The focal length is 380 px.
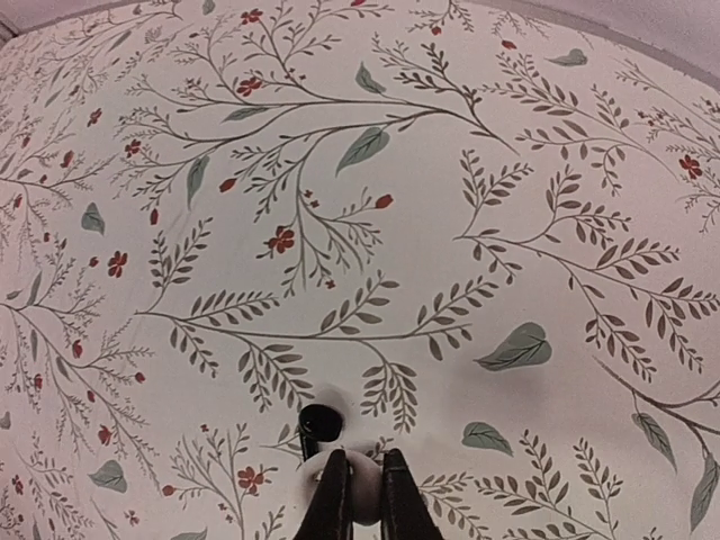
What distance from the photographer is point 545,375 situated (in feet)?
0.466

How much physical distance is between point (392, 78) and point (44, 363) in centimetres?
28.3

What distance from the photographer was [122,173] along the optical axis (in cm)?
21.2

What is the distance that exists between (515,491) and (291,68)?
0.249m

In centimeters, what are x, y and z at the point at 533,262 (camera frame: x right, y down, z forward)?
(7.4, -0.2, 15.5)

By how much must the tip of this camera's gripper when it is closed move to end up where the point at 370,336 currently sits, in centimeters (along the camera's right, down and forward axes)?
(0.3, -2.3, 6.6)

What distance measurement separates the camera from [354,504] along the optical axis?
0.085 meters

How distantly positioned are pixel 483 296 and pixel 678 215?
0.115 meters

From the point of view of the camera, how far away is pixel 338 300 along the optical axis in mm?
166

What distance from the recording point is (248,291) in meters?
0.174

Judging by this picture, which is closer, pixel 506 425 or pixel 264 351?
pixel 506 425

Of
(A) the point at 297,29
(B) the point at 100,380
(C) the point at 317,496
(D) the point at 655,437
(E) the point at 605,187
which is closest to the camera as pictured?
(C) the point at 317,496

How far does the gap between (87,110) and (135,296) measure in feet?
0.613

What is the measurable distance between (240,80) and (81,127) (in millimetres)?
153

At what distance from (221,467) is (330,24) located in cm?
26.1

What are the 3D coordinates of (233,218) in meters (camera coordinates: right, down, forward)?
(-0.065, -0.025, 0.186)

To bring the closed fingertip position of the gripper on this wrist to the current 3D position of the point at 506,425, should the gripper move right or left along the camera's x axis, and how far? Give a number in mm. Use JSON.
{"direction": "right", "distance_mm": 58}

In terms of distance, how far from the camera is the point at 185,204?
0.638ft

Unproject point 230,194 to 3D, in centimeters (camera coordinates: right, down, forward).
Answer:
(-6.9, -3.8, 19.0)

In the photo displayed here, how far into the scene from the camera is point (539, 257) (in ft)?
0.508

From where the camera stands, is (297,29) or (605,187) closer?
(605,187)

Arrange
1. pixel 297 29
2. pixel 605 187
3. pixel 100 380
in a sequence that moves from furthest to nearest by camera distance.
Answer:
pixel 297 29 → pixel 100 380 → pixel 605 187

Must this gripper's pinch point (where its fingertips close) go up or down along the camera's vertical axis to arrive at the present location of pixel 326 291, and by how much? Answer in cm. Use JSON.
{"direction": "up", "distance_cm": 4.2}

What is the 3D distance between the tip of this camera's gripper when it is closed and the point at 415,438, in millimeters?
59

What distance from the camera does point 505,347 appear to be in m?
0.148

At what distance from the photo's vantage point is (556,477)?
0.130 m

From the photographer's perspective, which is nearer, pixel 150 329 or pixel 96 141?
pixel 150 329
